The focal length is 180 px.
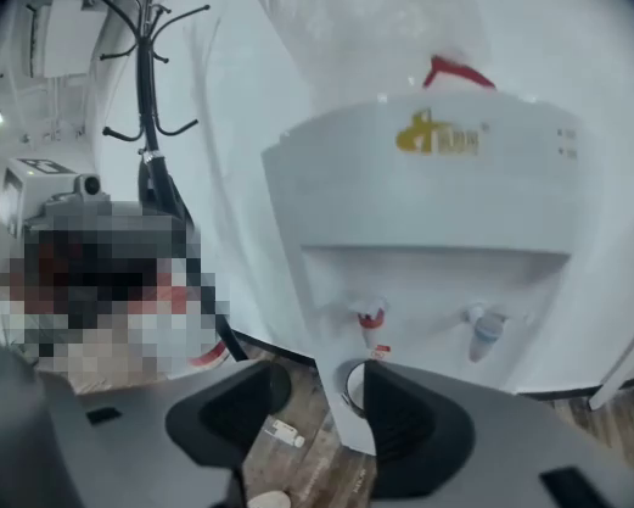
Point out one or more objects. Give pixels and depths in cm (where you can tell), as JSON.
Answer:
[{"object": "red tap", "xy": [371, 321], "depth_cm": 21.5}, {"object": "black coat stand", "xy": [146, 71]}, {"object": "blue tap", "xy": [478, 322], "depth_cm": 16.6}, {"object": "clear bottle", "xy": [371, 16]}, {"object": "white water dispenser", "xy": [431, 204]}]

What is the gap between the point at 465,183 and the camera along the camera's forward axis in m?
0.11

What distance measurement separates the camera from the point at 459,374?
20.1 cm

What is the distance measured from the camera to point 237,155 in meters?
0.52

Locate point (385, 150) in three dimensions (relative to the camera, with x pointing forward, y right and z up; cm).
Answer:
(12.6, 5.1, 7.8)

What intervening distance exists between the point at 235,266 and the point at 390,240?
2.309ft

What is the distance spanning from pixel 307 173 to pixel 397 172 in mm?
76

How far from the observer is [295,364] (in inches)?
32.63

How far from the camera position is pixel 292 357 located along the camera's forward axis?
2.765 ft

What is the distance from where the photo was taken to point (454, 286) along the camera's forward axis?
0.569 ft

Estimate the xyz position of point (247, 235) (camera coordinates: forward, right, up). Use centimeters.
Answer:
(62.7, -24.4, 6.7)

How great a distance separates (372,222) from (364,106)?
0.301 ft

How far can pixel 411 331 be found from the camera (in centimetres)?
21.3

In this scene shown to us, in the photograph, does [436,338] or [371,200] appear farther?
[436,338]

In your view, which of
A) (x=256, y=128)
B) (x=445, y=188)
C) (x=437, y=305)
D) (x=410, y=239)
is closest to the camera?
(x=445, y=188)

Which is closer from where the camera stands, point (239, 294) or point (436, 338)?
point (436, 338)

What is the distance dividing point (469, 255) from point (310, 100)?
17.94 inches

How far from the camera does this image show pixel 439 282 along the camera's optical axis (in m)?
0.18
